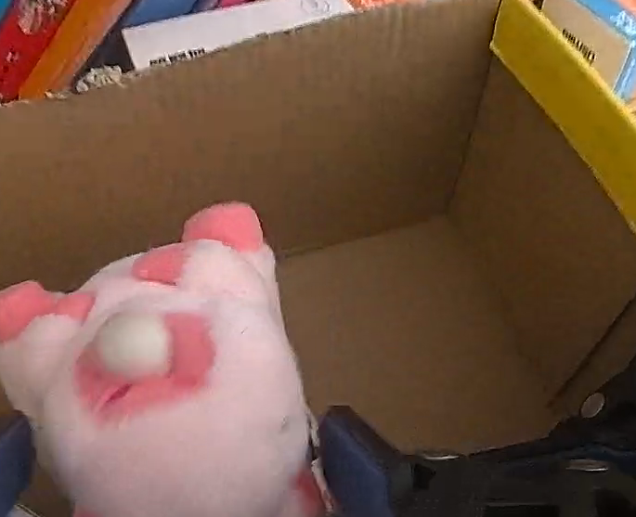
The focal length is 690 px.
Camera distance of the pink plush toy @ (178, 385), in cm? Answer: About 11.6 centimetres
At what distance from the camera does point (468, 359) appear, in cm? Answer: About 26.6 centimetres
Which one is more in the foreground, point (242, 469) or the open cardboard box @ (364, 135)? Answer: Point (242, 469)
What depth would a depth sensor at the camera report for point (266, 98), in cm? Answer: About 20.3 centimetres
